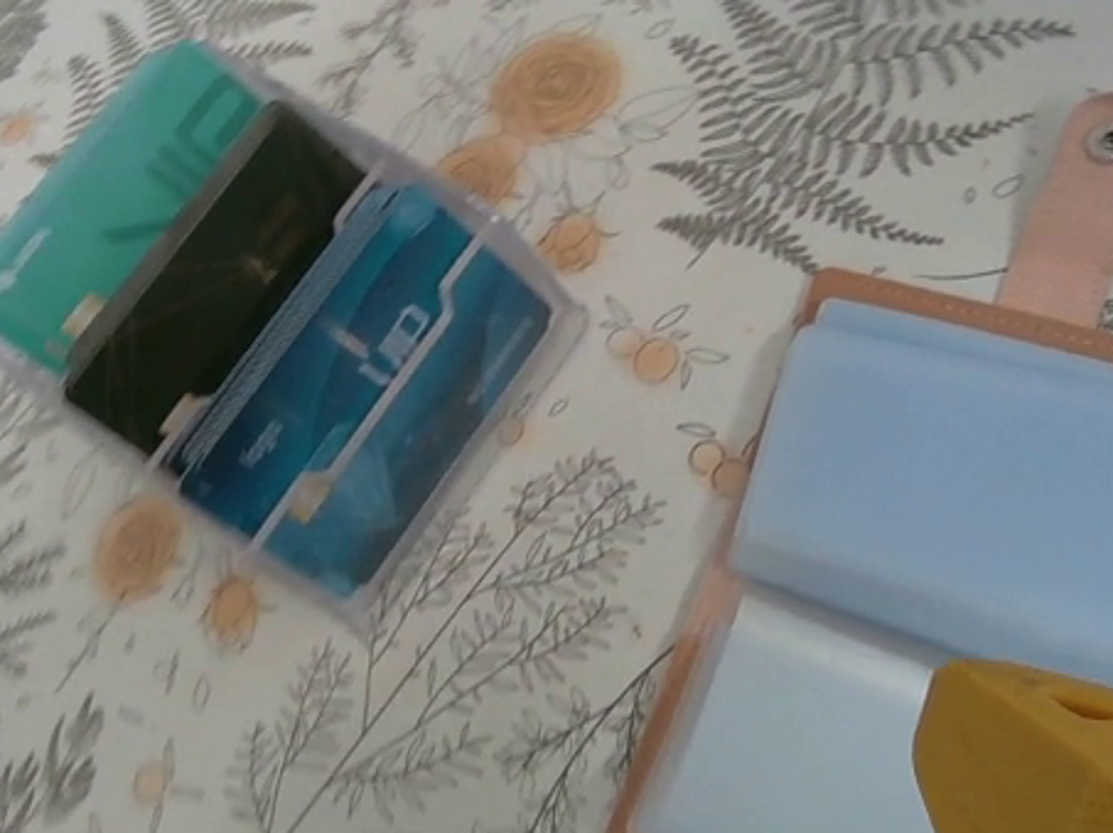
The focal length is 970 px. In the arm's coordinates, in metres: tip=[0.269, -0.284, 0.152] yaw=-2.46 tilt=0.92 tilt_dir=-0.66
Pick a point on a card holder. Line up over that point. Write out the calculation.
Card holder: pixel (969, 463)
Spot straight below the gripper: (636, 765)
Offset right in the image ≈ 0.081 m
Offset up in the image ≈ 0.060 m
Image right, in the arm's axes = (cos(yaw), sin(yaw)) = (cos(-2.46), sin(-2.46)) = (-0.777, -0.630)
Image up, in the arm's axes = (-sin(yaw), cos(yaw)) = (0.630, -0.777)
Move = offset right × image right + offset up × image up = 0.081 × (-0.777, -0.630) + 0.060 × (0.630, -0.777) = (-0.025, -0.098) m
Target = tip + move = (0.269, -0.284) + (-0.025, -0.098) = (0.244, -0.382) m
Distance to move = √((-0.025)² + (-0.098)²) = 0.101 m
Lined up to begin with (within 0.02 m)? 0.101 ≥ 0.02, so no
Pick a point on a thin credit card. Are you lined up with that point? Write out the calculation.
Thin credit card: pixel (187, 315)
Spot straight below the gripper: (636, 765)
Offset right in the image ≈ -0.093 m
Offset up in the image ≈ 0.104 m
Image right, in the arm's axes = (cos(yaw), sin(yaw)) = (cos(-2.46), sin(-2.46)) = (-0.777, -0.630)
Image up, in the arm's axes = (-sin(yaw), cos(yaw)) = (0.630, -0.777)
Move = offset right × image right + offset up × image up = -0.093 × (-0.777, -0.630) + 0.104 × (0.630, -0.777) = (0.138, -0.022) m
Target = tip + move = (0.269, -0.284) + (0.138, -0.022) = (0.407, -0.306) m
Distance to move = √(0.138² + (-0.022)²) = 0.140 m
Lined up (within 0.02 m)? 0.140 ≥ 0.02, so no
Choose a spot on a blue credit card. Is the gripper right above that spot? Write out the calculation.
Blue credit card: pixel (347, 433)
Spot straight below the gripper: (636, 765)
Offset right in the image ≈ -0.059 m
Offset up in the image ≈ 0.076 m
Image right, in the arm's axes = (cos(yaw), sin(yaw)) = (cos(-2.46), sin(-2.46)) = (-0.777, -0.630)
Image up, in the arm's axes = (-sin(yaw), cos(yaw)) = (0.630, -0.777)
Move = offset right × image right + offset up × image up = -0.059 × (-0.777, -0.630) + 0.076 × (0.630, -0.777) = (0.094, -0.022) m
Target = tip + move = (0.269, -0.284) + (0.094, -0.022) = (0.363, -0.306) m
Distance to move = √(0.094² + (-0.022)²) = 0.097 m
Lined up (within 0.02 m)? 0.097 ≥ 0.02, so no
